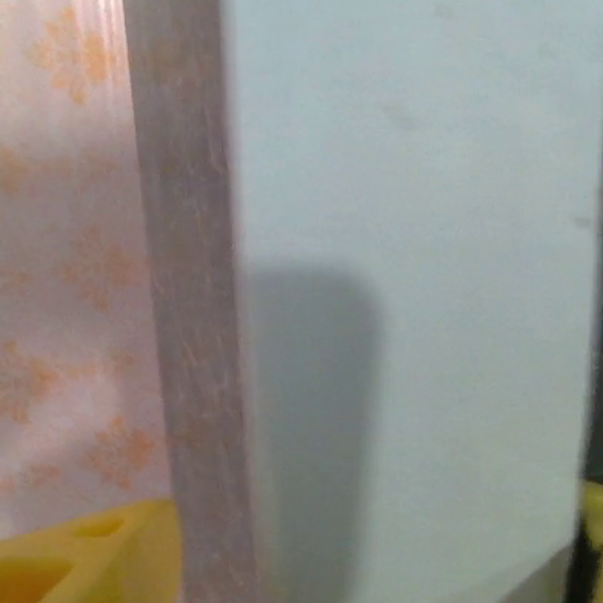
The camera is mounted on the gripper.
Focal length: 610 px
On the wrist cam picture, the paper box located at column 417, row 228 is away from where the fingers aim, vertically, by 0.050 m up.
Compared with the fingertips, the paper box located at column 417, row 228 sits off to the side by 0.006 m right.
